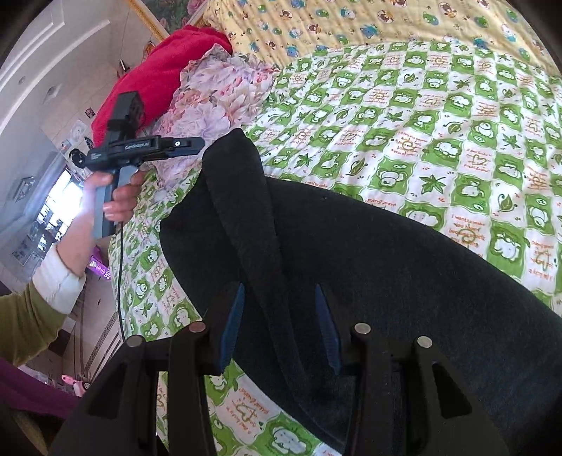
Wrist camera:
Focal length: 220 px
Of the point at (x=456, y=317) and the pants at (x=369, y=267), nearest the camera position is the point at (x=456, y=317).
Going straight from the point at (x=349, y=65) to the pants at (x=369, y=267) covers 371 mm.
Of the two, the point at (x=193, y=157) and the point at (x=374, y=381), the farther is the point at (x=193, y=157).
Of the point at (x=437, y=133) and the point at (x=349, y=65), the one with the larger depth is the point at (x=349, y=65).
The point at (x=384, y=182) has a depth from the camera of 182 mm.
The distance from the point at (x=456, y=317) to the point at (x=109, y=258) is 679 mm.
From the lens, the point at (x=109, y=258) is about 455 mm away.
